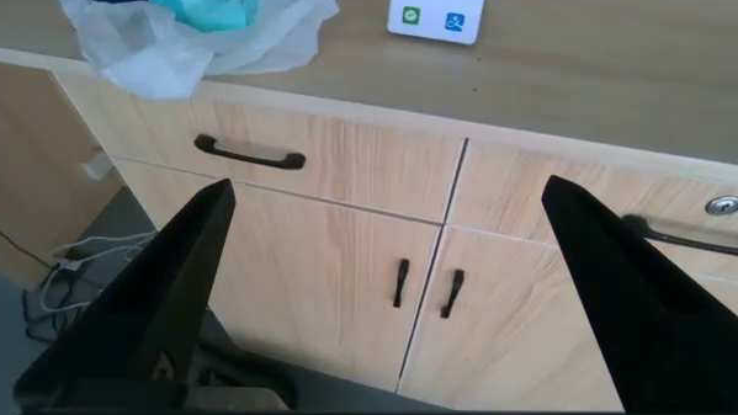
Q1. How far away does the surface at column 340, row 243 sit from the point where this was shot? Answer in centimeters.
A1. 54.0 centimeters.

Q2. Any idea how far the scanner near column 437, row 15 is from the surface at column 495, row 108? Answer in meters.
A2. 0.115 meters.

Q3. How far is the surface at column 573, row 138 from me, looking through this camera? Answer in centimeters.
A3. 36.0 centimeters.

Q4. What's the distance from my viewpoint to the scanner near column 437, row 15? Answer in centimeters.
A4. 40.3 centimeters.

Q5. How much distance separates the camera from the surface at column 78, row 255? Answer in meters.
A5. 1.402 meters.

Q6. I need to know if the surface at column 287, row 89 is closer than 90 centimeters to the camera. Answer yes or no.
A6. Yes.

